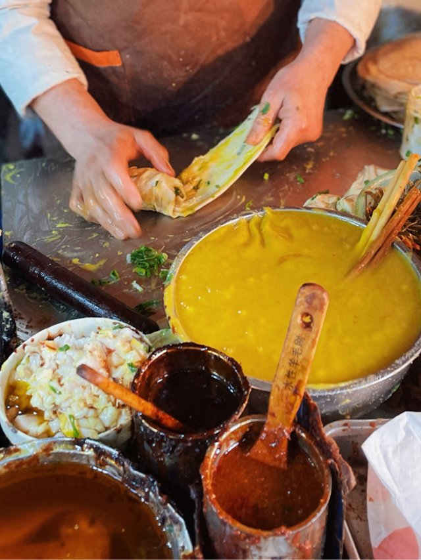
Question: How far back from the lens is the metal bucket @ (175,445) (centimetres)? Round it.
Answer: ~71cm

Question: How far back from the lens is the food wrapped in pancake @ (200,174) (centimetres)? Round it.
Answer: ~115cm

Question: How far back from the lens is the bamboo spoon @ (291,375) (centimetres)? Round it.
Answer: ~68cm

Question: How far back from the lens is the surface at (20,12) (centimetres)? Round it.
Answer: ~112cm

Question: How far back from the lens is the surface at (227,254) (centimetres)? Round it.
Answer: ~92cm

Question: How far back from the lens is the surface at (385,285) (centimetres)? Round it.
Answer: ~87cm

